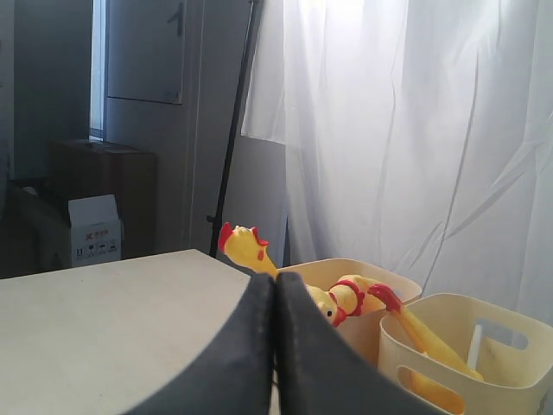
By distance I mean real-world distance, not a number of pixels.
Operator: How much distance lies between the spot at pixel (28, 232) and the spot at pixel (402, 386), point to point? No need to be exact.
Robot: It comes to 203 cm.
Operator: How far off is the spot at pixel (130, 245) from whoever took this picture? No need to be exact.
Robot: 198 cm.
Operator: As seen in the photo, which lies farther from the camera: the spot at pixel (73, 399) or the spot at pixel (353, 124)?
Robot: The spot at pixel (353, 124), it's more distant.
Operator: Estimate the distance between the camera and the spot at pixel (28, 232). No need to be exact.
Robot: About 205 cm.
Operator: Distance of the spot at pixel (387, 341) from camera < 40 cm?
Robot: no
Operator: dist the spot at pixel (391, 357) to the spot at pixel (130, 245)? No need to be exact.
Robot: Approximately 168 cm.
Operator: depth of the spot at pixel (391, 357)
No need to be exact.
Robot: About 50 cm from the camera.
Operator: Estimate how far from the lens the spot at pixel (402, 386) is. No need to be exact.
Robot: 50 cm from the camera.
